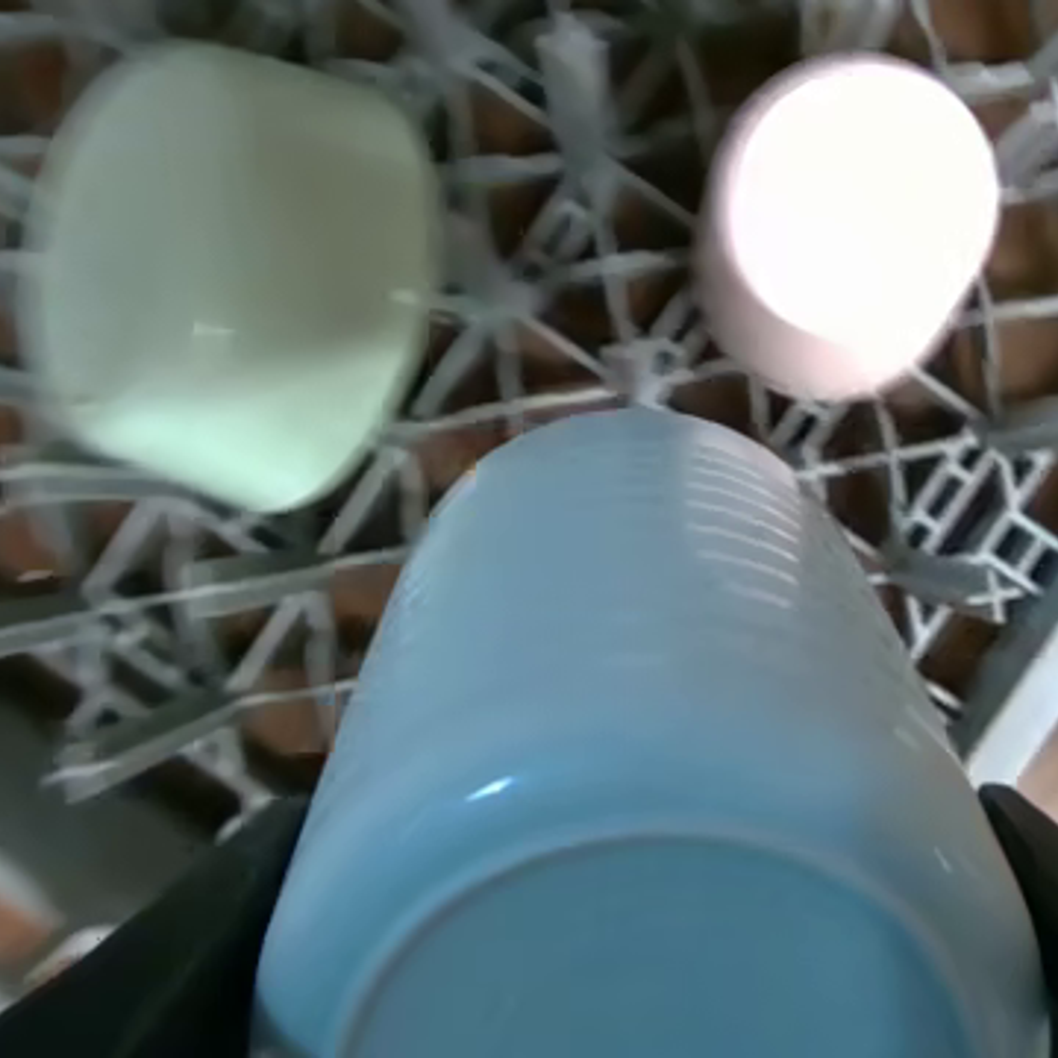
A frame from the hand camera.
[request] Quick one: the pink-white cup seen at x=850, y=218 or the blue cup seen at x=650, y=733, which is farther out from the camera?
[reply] The pink-white cup
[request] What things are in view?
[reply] A blue cup, a pale green cup-like object, a pinkish-white cup, dark gripper jaws and a patterned surface of pale lines over brown.
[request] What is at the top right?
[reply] It's a pinkish-white cup, with a very bright white face.
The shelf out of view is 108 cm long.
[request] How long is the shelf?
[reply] The shelf is 108 cm long.
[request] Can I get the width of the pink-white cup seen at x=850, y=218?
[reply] About 0.061 meters
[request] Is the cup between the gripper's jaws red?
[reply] No, it's blue.
